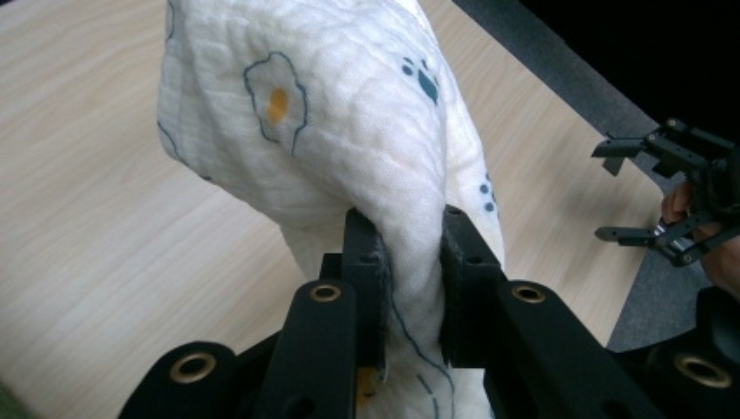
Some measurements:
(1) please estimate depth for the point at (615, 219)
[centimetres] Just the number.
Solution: 42.9
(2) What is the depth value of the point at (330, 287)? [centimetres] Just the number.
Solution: 7.3
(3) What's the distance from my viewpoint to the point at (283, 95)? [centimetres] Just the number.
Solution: 8.7
